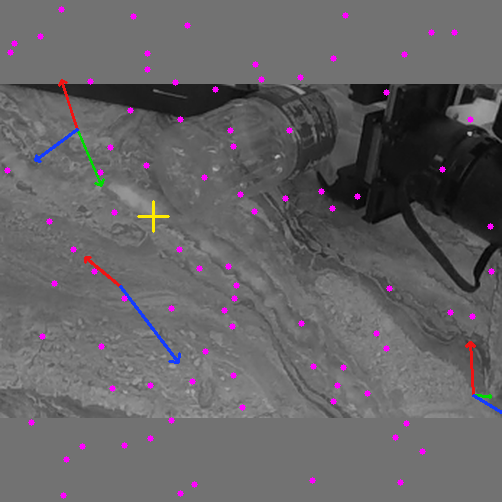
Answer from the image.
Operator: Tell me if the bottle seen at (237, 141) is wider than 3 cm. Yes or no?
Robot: yes
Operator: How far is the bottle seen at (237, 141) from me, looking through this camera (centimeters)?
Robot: ~34.2 cm
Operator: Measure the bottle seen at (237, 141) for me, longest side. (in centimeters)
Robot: ~12.6 cm
